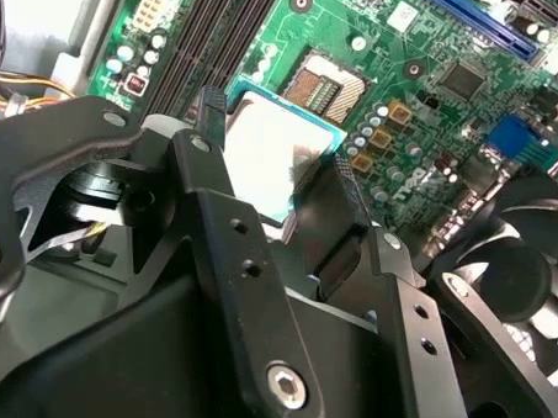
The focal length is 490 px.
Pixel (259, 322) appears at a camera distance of 71 mm.
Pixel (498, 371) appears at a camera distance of 106 mm.
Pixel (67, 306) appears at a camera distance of 313 mm.
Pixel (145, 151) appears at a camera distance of 110 mm.
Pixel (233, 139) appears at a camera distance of 143 mm.
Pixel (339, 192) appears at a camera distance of 141 mm.
